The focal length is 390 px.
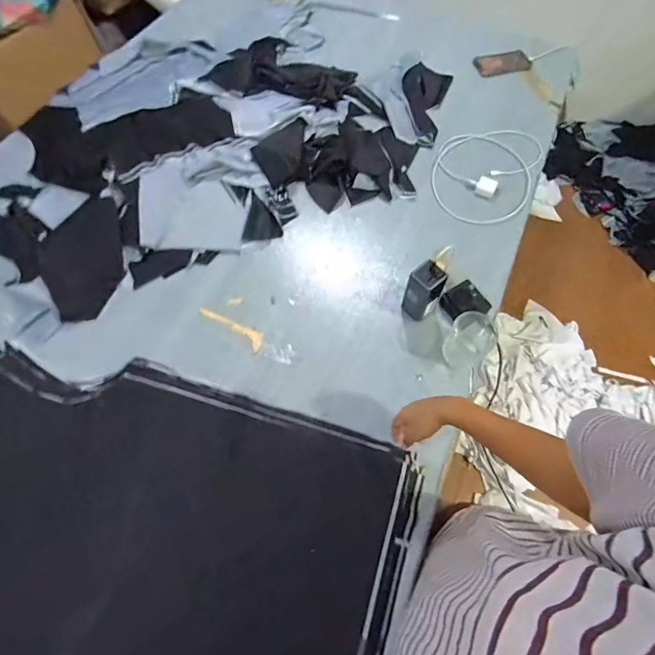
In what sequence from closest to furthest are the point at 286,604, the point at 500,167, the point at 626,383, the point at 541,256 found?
the point at 286,604 → the point at 500,167 → the point at 626,383 → the point at 541,256

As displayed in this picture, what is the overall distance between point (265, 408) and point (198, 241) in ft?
1.308

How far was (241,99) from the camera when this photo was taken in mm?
1032

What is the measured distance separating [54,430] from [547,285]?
1.709 m

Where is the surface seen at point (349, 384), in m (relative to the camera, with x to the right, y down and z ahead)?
(0.043, 0.105, 0.739)

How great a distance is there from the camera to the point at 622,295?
58.54 inches

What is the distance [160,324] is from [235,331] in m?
0.150

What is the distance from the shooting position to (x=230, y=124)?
3.166 feet

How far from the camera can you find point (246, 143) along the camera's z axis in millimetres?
950

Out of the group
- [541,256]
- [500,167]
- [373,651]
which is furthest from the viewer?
[541,256]

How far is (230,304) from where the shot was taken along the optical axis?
82.5 centimetres

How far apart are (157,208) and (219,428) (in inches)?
19.65

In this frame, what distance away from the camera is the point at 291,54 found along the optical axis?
1122 millimetres

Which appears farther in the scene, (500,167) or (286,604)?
(500,167)

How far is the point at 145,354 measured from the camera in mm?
784

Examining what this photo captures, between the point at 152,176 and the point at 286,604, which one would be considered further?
the point at 152,176

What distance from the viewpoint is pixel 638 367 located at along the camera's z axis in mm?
1500

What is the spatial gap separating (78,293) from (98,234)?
13.3 cm

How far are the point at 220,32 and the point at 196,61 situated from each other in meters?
0.156

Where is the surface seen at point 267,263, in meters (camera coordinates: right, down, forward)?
(-0.125, -0.137, 0.854)

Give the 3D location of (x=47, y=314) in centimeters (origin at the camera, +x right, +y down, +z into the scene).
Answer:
(-53.9, -2.7, 81.2)

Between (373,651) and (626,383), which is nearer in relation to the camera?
(373,651)

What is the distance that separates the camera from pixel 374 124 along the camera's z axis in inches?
40.24
